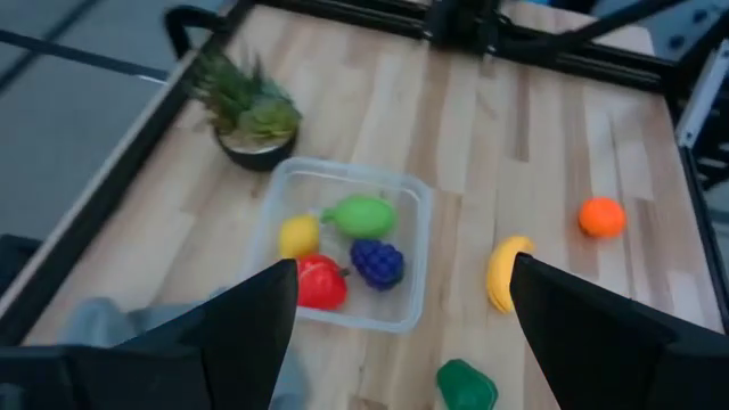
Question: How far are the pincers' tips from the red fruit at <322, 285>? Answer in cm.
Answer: 25.7cm

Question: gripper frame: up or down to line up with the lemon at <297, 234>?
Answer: down

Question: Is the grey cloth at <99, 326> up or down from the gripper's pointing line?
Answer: down

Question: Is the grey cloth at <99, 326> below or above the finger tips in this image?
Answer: below

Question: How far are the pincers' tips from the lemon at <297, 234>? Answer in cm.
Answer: 29.2cm

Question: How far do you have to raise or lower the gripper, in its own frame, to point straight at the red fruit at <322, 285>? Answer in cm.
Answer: 13.5cm down

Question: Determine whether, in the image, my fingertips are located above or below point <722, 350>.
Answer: above

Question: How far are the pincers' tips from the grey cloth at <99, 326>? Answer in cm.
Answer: 31.2cm

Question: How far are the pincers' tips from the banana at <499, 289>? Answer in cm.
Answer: 32.6cm

